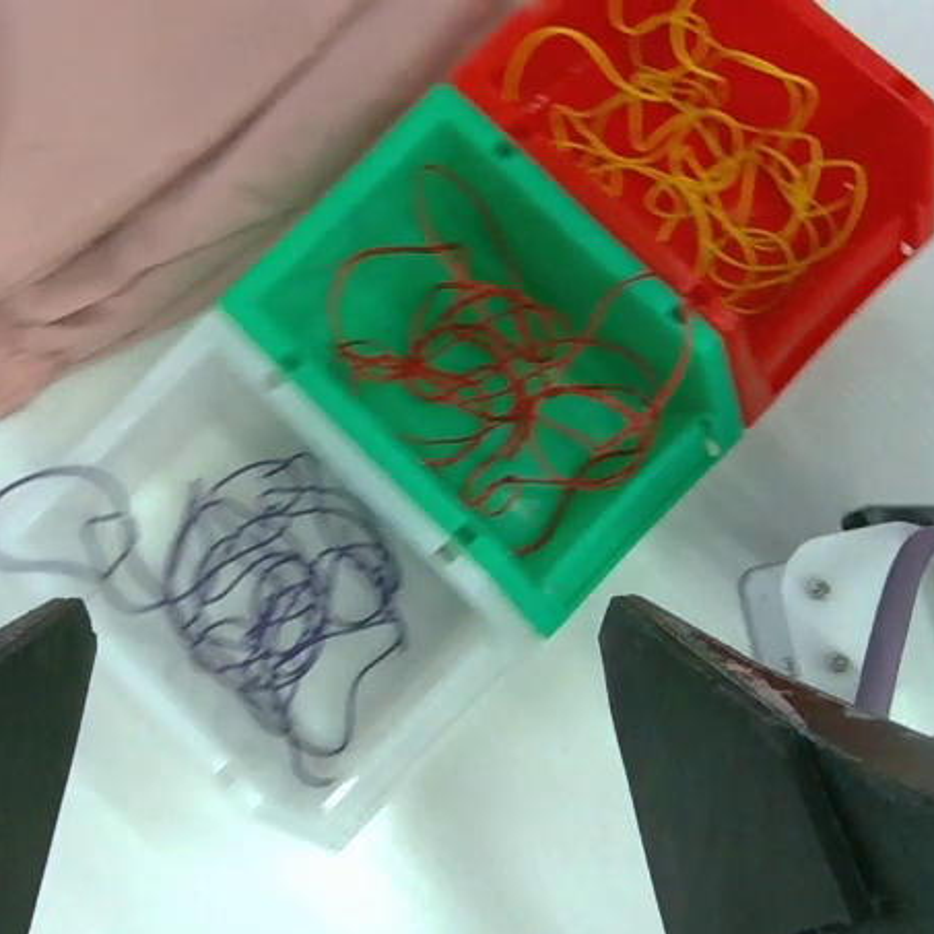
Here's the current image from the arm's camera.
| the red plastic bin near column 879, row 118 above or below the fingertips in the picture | above |
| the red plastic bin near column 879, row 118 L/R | right |
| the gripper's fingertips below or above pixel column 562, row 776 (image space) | above |
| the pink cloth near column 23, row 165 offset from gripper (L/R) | left by 13.3 cm |
